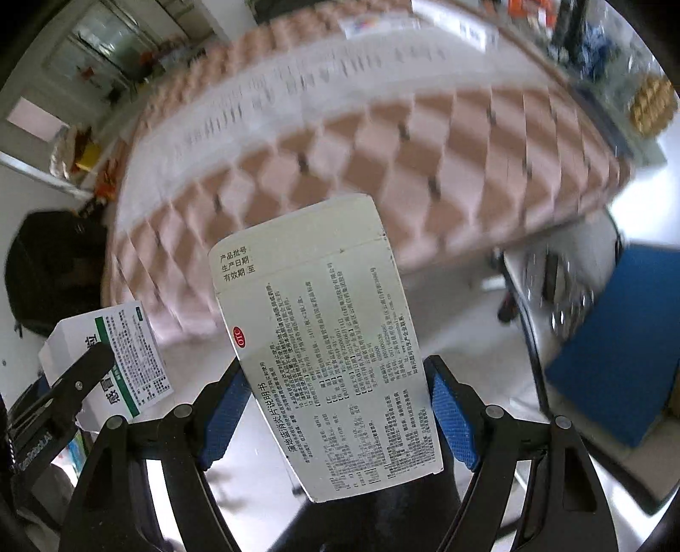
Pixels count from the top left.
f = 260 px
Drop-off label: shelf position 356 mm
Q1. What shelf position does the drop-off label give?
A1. The label gives a shelf position of 356 mm.

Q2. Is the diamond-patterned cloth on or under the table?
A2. On

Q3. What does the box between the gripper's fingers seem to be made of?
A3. It seems to be made of thin cardboard.

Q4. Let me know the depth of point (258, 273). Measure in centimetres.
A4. 11.2 cm

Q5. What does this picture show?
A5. A two-fingered gripper with blue pads holds up a white box covered in printed text, in a room with a table draped in a diamond-patterned cloth.

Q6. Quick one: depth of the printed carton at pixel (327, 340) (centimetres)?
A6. 11.2 cm

